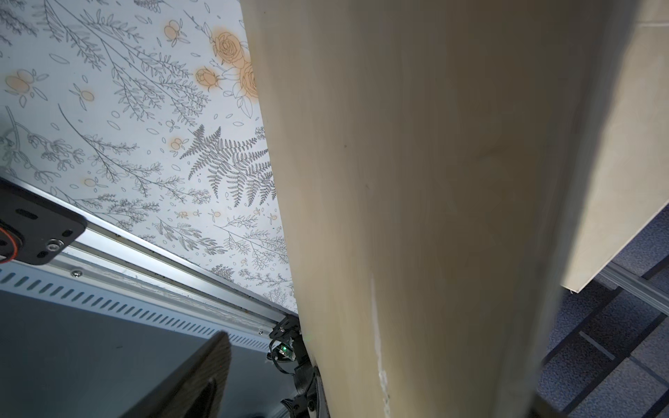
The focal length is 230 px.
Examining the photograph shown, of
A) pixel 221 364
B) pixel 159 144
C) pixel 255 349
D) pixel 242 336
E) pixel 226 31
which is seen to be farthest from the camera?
pixel 255 349

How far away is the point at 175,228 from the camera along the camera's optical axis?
33.5cm

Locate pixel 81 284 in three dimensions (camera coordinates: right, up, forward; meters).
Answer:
(-0.341, -0.096, 0.312)

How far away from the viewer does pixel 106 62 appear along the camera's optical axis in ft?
0.730

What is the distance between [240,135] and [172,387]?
294mm

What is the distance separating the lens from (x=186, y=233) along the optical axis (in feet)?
1.141

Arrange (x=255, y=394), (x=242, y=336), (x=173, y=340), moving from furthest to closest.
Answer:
1. (x=255, y=394)
2. (x=242, y=336)
3. (x=173, y=340)

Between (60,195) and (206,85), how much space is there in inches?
7.61

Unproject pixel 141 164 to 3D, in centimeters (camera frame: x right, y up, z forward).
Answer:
(-23.1, 4.7, 27.7)

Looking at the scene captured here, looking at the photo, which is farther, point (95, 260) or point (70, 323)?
point (70, 323)

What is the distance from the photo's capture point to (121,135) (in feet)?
0.836

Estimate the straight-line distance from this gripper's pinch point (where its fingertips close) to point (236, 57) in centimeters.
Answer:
29.7

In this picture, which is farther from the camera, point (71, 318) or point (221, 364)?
point (71, 318)

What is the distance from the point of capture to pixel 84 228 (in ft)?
0.903

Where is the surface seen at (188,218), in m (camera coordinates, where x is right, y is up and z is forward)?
(-0.214, -0.015, 0.337)

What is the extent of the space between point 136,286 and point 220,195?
17.8 cm

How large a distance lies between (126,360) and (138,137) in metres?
0.384

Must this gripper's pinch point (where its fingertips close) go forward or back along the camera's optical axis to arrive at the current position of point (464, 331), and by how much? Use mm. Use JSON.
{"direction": "back", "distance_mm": 19}

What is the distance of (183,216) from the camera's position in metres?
0.332

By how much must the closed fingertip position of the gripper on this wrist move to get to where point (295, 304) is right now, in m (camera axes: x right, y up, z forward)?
(-0.102, -0.170, 0.475)

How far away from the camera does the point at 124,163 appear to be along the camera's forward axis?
0.269 m

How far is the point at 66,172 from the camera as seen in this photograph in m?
0.249

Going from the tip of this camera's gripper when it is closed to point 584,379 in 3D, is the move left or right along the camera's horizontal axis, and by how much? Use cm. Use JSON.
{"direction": "right", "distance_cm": 61.6}

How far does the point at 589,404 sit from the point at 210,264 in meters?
0.905

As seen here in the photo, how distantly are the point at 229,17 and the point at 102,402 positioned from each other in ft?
2.098

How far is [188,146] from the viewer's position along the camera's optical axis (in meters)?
0.290

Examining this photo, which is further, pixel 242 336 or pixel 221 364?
pixel 242 336
